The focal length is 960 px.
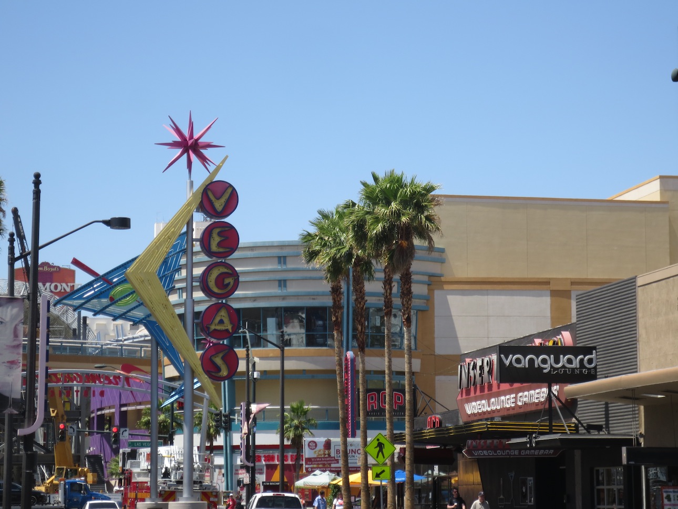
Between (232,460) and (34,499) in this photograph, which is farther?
(232,460)

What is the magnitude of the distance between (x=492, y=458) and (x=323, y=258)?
1056 cm

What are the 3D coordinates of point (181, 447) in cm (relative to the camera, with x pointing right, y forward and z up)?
(-600, 3650, -736)

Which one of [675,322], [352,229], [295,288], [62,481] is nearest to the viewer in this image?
[675,322]

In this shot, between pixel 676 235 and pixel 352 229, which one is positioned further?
pixel 676 235

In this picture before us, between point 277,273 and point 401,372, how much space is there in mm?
10726

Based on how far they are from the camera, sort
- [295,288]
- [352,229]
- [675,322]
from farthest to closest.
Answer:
[295,288] → [352,229] → [675,322]

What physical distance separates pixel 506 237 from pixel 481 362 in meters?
34.0

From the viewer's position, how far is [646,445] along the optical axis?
23.8 m

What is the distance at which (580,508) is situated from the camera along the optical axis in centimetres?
2773

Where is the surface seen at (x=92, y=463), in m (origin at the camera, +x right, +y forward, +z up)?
(-19.75, 76.69, -16.72)

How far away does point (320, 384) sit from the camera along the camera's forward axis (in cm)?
6384

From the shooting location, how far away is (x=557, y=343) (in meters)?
29.5

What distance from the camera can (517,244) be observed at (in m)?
66.8

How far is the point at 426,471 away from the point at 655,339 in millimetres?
22274

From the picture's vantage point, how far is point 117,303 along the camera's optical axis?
1283 inches

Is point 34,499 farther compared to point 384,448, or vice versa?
point 34,499

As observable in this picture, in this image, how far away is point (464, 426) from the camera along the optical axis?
28812 millimetres

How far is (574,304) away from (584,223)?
6066mm

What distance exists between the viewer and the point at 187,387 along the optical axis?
2977cm

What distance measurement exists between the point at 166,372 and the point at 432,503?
33.2m

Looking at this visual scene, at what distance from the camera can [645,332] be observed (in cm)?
2414

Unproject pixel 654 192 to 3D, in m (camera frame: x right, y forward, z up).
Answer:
(23.02, 70.00, 4.51)
